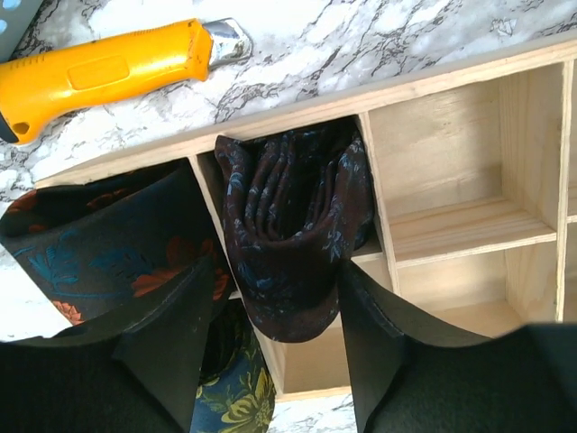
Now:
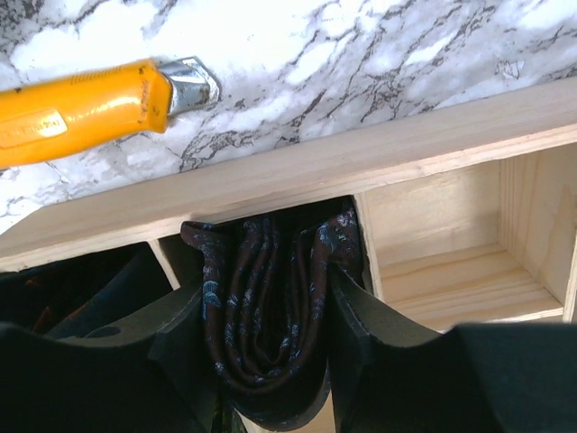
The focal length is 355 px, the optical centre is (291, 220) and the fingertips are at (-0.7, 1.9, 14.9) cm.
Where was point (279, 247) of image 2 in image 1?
[292, 164]
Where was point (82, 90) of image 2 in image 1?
[142, 41]
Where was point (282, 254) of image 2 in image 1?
[298, 170]
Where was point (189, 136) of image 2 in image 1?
[225, 88]
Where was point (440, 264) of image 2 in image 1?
[446, 212]
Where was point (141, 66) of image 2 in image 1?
[190, 21]
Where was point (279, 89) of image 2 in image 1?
[301, 46]
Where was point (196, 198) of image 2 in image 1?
[228, 125]
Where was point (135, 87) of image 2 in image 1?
[184, 37]
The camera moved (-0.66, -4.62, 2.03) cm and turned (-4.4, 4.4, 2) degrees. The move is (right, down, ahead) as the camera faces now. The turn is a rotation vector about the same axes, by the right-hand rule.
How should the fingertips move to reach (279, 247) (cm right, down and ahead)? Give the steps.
In image 1: (292, 164)
Lens distortion: small
Without the rotation = (292, 164) rotated by (4.4, -4.4, -2) degrees = (262, 136)
Disparity in y = 136 - 247 = -111 px
Pixels from centre = 136 - 220 = -84 px
Depth = (focal length × move down - pixels from centre × move ahead) / disparity = (355 × (-4.62) - (-84) × 2.03) / (-111) = (-1640.1 - (-170.52)) / (-111) = -1469.58 / (-111) = 13.2 cm
Right of the camera = (x - centre x) × depth / focal length = (279 - 291) × 13.2 / 355 = -0.4 cm
Down from the camera = (y - centre y) × depth / focal length = (247 - 220) × 13.2 / 355 = 1.0 cm
From the fingertips = (right, down, depth) - fingertips = (-0.4, 1.0, 13.2) - (-0.7, 1.9, 14.9) = (0.3, -0.9, -1.7) cm
Between the fingers? no
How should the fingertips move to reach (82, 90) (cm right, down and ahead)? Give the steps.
In image 1: (142, 41)
Lens distortion: small
Without the rotation = (142, 41) rotated by (4.4, -4.4, -2) degrees = (94, 4)
Disparity in y = 4 - 90 = -86 px
Pixels from centre = 4 - 220 = -216 px
Depth = (focal length × move down - pixels from centre × move ahead) / disparity = (355 × (-4.62) - (-216) × 2.03) / (-86) = (-1640.1 - (-438.48)) / (-86) = -1201.62 / (-86) = 14.0 cm
Right of the camera ≈ -8.4 cm
Down from the camera ≈ -5.2 cm
From the fingertips = (right, down, depth) - fingertips = (-8.4, -5.2, 14.0) - (-0.7, 1.9, 14.9) = (-7.7, -7.1, -0.9) cm
Between the fingers? no
